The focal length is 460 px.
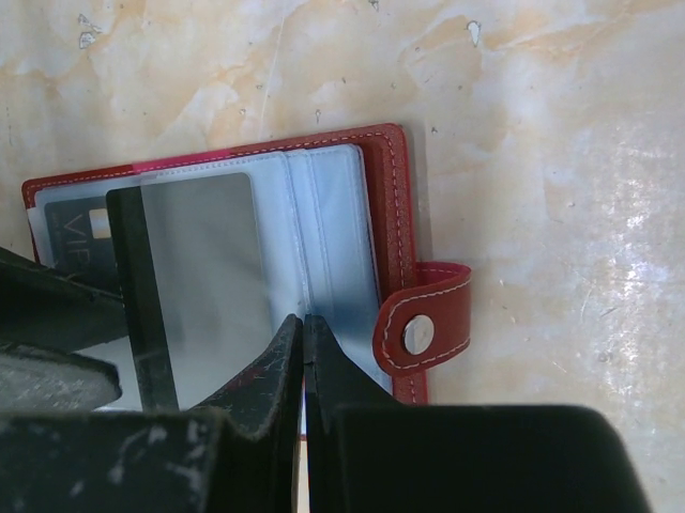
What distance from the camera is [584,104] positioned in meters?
0.122

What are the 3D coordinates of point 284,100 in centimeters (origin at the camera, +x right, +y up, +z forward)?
(-1.9, 5.0, 14.7)

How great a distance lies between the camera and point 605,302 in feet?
0.422

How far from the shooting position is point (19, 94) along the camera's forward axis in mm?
182

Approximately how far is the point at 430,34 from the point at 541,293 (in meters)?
0.079

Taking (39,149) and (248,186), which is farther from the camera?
(39,149)

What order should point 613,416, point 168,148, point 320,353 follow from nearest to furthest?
1. point 320,353
2. point 613,416
3. point 168,148

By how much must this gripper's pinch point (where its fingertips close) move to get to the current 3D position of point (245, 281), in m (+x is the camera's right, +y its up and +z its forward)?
(-0.020, 0.013, 0.003)

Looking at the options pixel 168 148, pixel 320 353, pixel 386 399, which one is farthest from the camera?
pixel 168 148

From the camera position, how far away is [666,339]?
0.126 m

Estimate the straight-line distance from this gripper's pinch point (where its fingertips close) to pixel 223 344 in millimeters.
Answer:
32

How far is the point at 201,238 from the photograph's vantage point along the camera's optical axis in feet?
0.500

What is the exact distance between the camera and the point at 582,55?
120 millimetres

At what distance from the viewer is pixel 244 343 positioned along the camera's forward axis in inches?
6.12

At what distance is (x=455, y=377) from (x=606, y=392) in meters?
0.041

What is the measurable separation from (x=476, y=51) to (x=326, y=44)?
44 millimetres

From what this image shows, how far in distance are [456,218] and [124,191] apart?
0.366 ft

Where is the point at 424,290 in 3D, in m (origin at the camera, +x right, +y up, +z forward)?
(0.020, -0.008, 0.117)

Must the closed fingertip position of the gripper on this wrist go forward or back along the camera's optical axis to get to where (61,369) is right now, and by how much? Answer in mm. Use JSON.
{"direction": "back", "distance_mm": 22}

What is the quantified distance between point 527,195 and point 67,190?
0.160 meters

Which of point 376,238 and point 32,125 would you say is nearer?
point 376,238

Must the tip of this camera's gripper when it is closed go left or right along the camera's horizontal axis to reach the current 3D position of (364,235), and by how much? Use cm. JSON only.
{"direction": "right", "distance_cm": 1.8}

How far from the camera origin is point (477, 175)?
0.133m

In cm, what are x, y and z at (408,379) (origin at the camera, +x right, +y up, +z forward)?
(2.0, -3.8, 14.5)

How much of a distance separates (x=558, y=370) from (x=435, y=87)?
0.089 meters

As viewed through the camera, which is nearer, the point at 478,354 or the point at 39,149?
the point at 478,354

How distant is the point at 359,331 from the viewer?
0.468 ft
